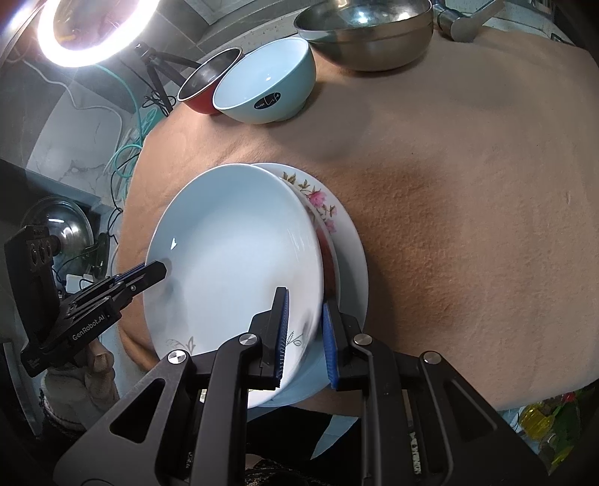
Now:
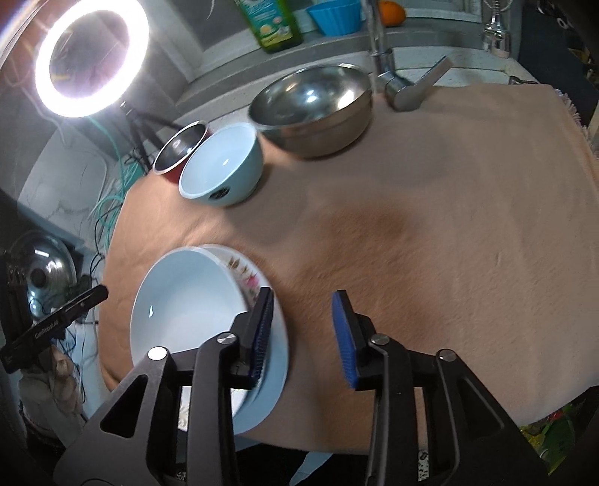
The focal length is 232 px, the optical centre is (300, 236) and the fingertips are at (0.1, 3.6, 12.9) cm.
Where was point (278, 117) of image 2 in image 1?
[330, 27]
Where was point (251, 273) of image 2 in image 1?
[313, 188]
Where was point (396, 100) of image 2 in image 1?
[452, 29]
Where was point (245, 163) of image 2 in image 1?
[297, 70]
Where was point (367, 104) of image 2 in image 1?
[427, 24]
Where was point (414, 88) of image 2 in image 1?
[469, 20]
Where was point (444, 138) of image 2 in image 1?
[504, 71]
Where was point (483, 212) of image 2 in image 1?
[551, 147]
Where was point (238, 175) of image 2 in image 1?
[289, 82]
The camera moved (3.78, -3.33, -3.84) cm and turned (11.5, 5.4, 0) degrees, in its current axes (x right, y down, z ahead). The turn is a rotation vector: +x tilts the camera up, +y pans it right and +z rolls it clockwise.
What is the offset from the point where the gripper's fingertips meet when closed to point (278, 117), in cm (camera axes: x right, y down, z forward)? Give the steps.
Match in image 1: (330, 27)
Lens distortion: too large to triangulate
Estimated depth ≈ 25.7 cm
Right of the camera ≈ -2.7 cm
Down from the camera ≈ -14.7 cm
Offset = (right, down, depth) - fingertips = (-2.7, -14.7, 25.7) - (0.1, 3.6, 12.9) = (-2.8, -18.3, 12.8) cm
Between the fingers? no
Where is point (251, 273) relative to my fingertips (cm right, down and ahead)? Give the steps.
Match in image 1: (313, 188)
Lens distortion: small
Without the rotation = (313, 188) rotated by (-11.5, -5.4, 0) degrees = (291, 235)
Shift in x = 291 - 251 = 40 px
Pixels from centre = 291 - 300 = -9 px
Depth = (focal length * move right - pixels from centre * move ahead) / shift = (232 * 3.78 - (-9) * (-3.84)) / 40 = (876.96 - 34.56) / 40 = 842.4 / 40 = 21.1 cm
Right of the camera = (x - centre x) * depth / focal length = (251 - 300) * 21.1 / 232 = -4.5 cm
Down from the camera = (y - centre y) * depth / focal length = (273 - 236) * 21.1 / 232 = 3.4 cm
Offset = (right, down, depth) - fingertips = (-4.5, 3.4, 21.1) - (0.1, 3.6, 12.9) = (-4.6, -0.2, 8.2) cm
Between the fingers? no
